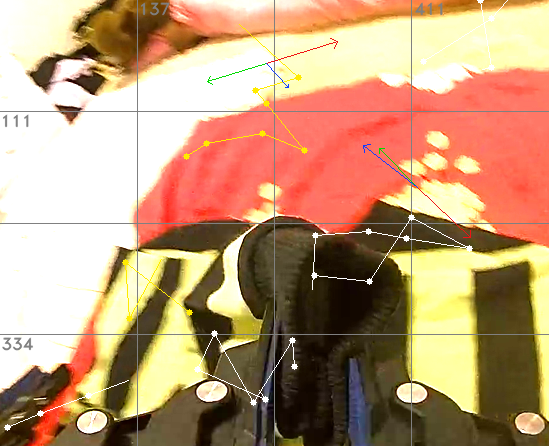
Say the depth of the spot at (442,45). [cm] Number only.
49.1
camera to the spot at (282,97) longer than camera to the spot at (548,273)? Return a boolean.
true
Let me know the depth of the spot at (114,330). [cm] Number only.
33.6
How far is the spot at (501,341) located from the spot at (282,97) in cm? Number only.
42.4
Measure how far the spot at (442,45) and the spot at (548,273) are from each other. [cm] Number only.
41.1
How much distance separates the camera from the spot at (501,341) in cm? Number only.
20.9
